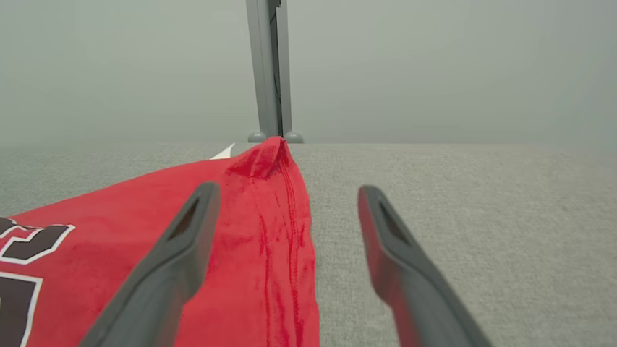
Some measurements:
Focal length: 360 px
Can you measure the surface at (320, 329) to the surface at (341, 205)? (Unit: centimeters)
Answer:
about 11.0 centimeters
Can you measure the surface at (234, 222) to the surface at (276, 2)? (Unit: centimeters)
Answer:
about 45.2 centimeters
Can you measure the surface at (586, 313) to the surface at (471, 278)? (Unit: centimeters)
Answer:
about 6.0 centimeters
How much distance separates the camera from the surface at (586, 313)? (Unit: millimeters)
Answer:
about 196 millimeters
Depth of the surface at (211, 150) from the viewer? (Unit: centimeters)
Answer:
about 38.1 centimeters
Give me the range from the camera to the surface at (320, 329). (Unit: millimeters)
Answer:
about 187 millimeters
